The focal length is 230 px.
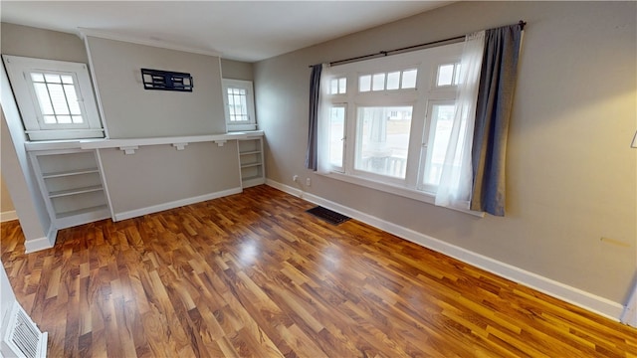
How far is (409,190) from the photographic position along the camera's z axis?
2.62 m

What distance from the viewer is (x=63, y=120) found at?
3.01 m

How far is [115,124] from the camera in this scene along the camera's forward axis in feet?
10.1

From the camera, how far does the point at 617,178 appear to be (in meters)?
1.58

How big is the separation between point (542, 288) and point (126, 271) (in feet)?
12.1

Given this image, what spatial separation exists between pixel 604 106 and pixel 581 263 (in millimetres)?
1149

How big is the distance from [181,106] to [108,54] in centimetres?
95

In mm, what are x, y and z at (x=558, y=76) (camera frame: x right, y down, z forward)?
(1727, -740, 1673)

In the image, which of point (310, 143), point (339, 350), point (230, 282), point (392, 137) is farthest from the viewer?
point (310, 143)

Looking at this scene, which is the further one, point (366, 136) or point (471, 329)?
point (366, 136)

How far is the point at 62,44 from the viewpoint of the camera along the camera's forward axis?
2863 millimetres

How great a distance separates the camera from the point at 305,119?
3.74 metres

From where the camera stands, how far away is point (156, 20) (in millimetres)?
2467

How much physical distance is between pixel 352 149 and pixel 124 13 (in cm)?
280

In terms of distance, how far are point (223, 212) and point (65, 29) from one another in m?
2.86

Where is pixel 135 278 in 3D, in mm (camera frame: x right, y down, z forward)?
(-1640, 898, 2090)

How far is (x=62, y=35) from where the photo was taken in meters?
2.85

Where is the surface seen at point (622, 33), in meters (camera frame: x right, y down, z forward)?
(1.90, -0.91, 1.46)

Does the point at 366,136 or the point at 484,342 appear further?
the point at 366,136

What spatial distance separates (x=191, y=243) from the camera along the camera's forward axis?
2.68m

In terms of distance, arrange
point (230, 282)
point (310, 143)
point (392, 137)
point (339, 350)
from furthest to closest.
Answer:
1. point (310, 143)
2. point (392, 137)
3. point (230, 282)
4. point (339, 350)

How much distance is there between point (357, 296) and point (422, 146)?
1.61m

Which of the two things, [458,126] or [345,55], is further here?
[345,55]
